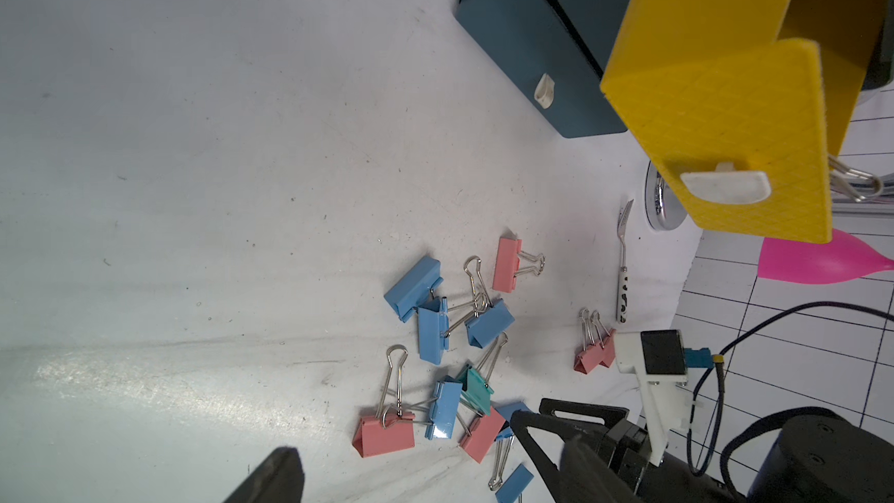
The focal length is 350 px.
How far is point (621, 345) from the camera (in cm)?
27.2
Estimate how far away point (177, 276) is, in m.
0.198
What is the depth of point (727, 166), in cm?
17.6
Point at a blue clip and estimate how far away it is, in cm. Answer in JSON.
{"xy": [408, 293], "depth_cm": 27.9}
